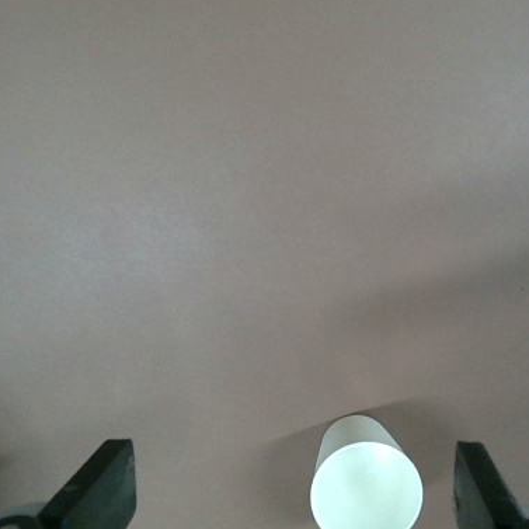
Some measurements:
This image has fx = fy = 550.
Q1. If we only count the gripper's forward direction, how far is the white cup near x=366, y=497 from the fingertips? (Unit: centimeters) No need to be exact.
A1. 19cm

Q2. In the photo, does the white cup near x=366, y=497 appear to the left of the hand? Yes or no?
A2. No

